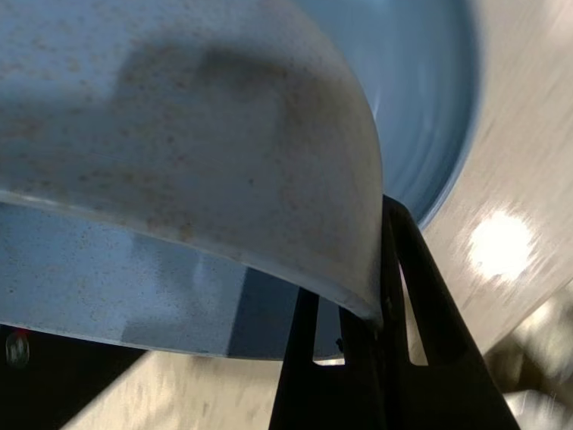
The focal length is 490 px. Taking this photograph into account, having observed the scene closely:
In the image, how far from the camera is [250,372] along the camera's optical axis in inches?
9.02

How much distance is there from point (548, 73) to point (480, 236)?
7.8 cm

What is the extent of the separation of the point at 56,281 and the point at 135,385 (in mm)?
83

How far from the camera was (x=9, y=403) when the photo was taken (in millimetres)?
252

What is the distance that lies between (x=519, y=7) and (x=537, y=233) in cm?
10.2

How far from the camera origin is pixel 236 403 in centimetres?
22.9

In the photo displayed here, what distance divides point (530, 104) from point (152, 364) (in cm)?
21.3

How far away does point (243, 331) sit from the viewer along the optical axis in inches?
7.11

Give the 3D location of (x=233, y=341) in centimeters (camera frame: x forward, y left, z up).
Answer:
(18.2, 2.0, -4.7)

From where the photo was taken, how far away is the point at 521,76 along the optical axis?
21.4 centimetres

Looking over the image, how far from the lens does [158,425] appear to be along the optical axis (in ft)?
0.776

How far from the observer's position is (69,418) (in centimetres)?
24.4

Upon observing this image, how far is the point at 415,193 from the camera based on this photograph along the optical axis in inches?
8.21

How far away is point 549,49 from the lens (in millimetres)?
212

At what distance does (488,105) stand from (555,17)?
4.8cm

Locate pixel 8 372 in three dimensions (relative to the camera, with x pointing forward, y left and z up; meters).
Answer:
(0.253, 0.140, -0.080)

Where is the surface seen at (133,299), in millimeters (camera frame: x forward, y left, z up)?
(186, 57, -32)

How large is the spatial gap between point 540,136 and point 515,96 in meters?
0.021
